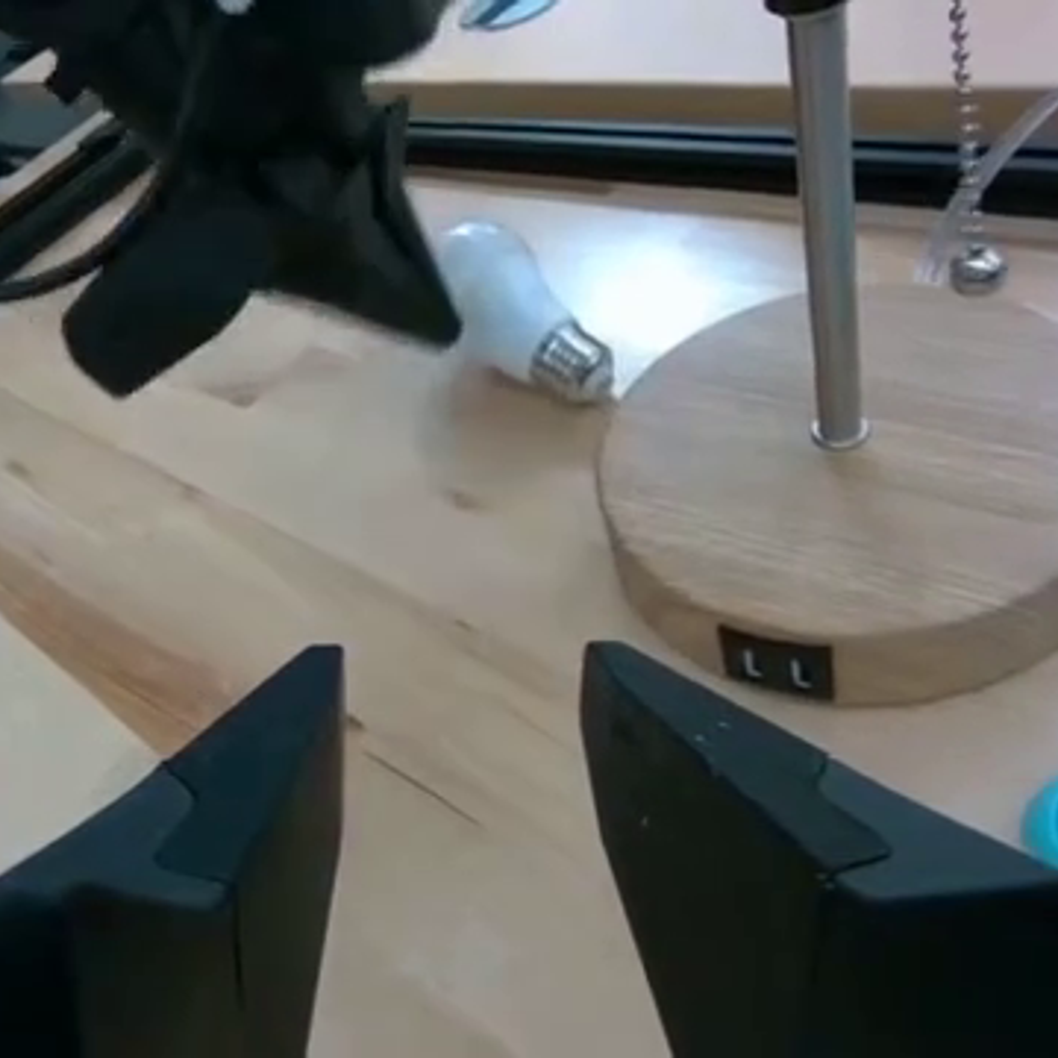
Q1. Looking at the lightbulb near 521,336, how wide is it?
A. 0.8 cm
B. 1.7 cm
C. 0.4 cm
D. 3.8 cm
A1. D

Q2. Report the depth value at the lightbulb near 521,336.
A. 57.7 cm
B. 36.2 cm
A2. B

